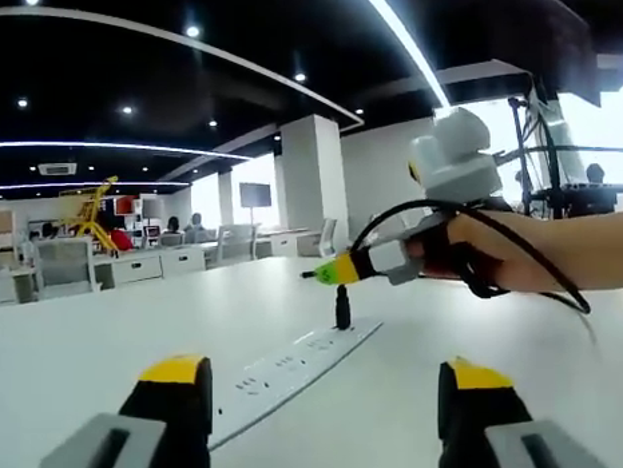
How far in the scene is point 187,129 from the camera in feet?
14.954

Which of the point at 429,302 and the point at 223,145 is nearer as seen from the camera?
the point at 429,302

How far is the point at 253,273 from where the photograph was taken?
0.725 m

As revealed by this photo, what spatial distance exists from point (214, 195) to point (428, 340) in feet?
21.681

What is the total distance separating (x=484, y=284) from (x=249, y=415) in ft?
0.635

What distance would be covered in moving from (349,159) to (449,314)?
5.560 metres

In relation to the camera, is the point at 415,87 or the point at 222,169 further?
the point at 222,169

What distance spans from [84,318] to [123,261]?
1675 millimetres

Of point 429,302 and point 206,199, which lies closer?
point 429,302

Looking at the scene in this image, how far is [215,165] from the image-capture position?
6.128 metres

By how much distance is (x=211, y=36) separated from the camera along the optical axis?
229.2 cm

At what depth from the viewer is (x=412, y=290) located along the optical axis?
41.0 cm

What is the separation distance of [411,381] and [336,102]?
183.10 inches

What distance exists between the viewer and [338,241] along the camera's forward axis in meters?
4.462

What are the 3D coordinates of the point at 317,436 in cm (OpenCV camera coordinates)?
(0.3, 11.5, 13.0)

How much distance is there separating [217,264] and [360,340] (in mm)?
2313

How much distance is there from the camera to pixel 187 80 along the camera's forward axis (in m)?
3.075

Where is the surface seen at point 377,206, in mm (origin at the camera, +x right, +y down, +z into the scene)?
(1257, -518, 5248)

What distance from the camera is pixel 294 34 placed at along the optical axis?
8.131 feet

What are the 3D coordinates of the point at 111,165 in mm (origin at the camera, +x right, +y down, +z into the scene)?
(-4412, -1473, 4932)

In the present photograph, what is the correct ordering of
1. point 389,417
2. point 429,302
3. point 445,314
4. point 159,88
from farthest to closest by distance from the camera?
point 159,88 > point 429,302 > point 445,314 > point 389,417

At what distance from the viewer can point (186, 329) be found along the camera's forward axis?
316 mm

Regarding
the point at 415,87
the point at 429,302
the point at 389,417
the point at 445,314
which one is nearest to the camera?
the point at 389,417
